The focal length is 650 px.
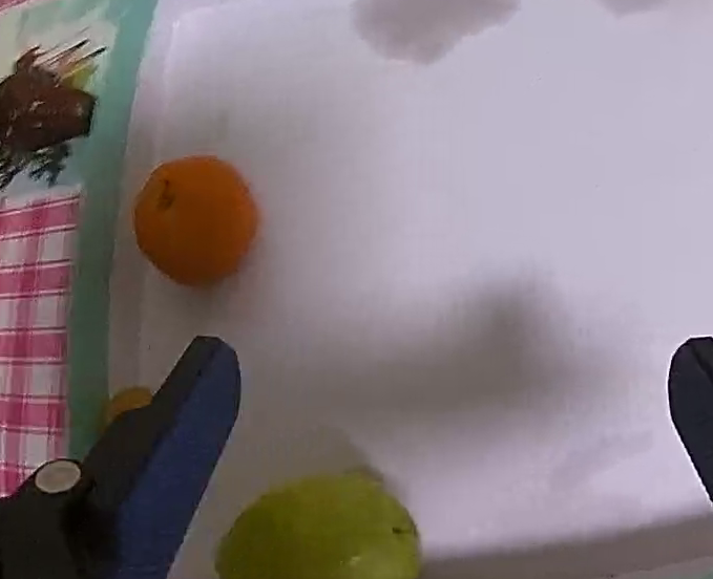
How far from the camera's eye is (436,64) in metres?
0.21

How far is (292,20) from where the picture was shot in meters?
0.23

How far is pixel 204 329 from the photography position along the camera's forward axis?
20.2cm

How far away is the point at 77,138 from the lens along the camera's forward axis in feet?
0.83

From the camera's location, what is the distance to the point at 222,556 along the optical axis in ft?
0.50

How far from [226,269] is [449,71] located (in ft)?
0.32

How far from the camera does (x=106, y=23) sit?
0.27 meters

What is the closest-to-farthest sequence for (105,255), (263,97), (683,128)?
(683,128) < (105,255) < (263,97)

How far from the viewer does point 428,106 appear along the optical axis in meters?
0.20

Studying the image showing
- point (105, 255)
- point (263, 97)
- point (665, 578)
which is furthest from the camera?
point (263, 97)

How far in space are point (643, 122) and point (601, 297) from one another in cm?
5.8

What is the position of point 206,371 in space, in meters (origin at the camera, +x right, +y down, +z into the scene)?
(-0.025, 0.014, 0.105)

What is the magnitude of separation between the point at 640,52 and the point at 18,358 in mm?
252

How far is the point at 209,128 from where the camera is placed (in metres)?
0.23

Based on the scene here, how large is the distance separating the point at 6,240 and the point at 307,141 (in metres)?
0.14

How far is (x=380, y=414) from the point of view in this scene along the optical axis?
179 millimetres

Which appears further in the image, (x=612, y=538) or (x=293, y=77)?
(x=293, y=77)

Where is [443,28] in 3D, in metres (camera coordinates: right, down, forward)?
(0.029, -0.091, 0.210)

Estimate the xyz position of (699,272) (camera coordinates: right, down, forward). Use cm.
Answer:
(9.5, -0.2, 16.3)

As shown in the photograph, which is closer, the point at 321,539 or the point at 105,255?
the point at 321,539

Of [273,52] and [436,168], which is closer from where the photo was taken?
[436,168]

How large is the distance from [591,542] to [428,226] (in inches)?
4.03

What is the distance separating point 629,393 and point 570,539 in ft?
0.14
